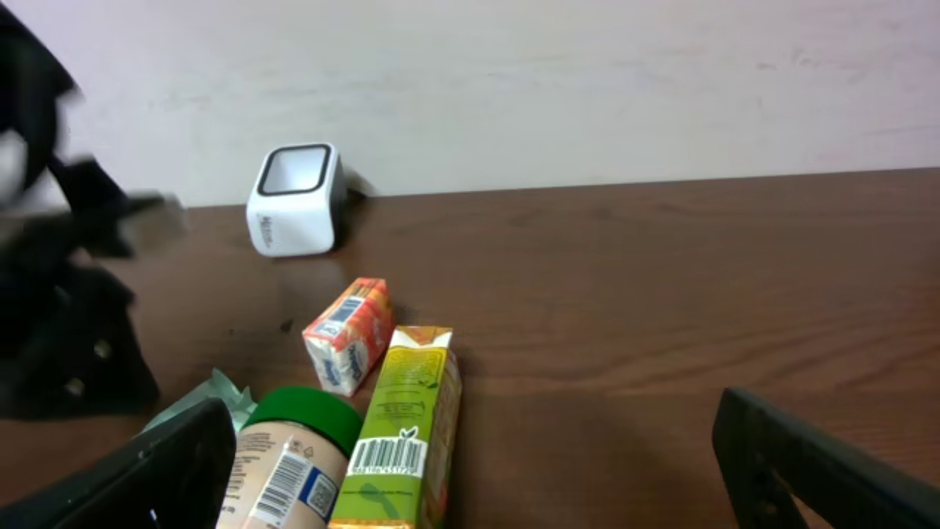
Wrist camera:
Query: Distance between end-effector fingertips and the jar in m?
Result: 0.158 m
